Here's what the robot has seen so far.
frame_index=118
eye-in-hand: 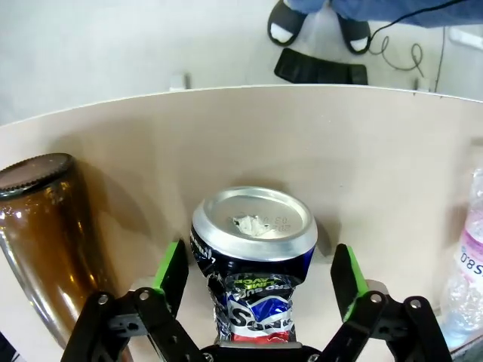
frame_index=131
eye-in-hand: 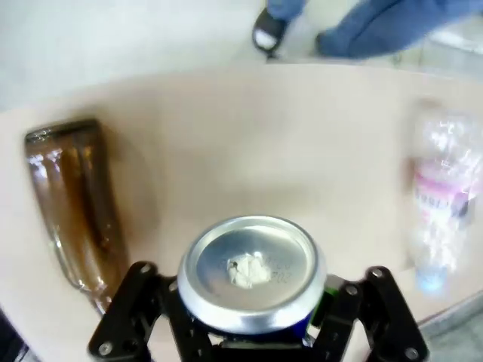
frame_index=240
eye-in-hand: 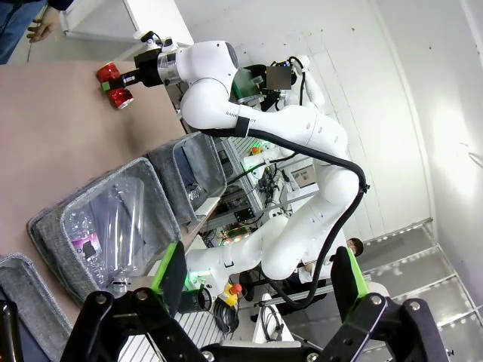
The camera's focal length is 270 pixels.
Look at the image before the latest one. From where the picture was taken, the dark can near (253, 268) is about 99 millimetres away.
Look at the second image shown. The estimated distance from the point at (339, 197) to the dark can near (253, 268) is 122 millimetres.
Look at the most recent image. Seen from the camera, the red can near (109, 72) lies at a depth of 611 millimetres.
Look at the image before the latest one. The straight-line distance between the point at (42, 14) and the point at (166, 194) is 1064 millimetres.
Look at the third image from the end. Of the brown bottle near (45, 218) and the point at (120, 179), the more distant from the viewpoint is the point at (120, 179).
